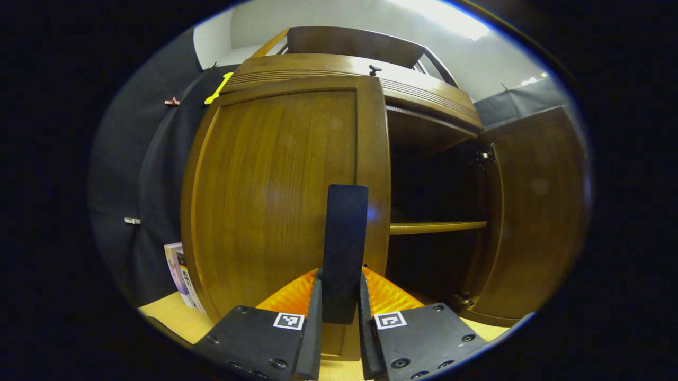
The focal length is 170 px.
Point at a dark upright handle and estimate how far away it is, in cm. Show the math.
Location: (345, 233)
Endpoints: (323, 252), (363, 256)
Size in pixels = √((363 - 323)² + (256 - 252)²) = 40 px
Physical size ≈ 2.8 cm
Distance from the camera = focal length × physical size / size in pixels = 170 × 2.8 / 40 = 11.9 cm
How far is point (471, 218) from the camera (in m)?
0.293
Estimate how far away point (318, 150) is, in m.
0.165
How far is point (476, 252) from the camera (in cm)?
25.6
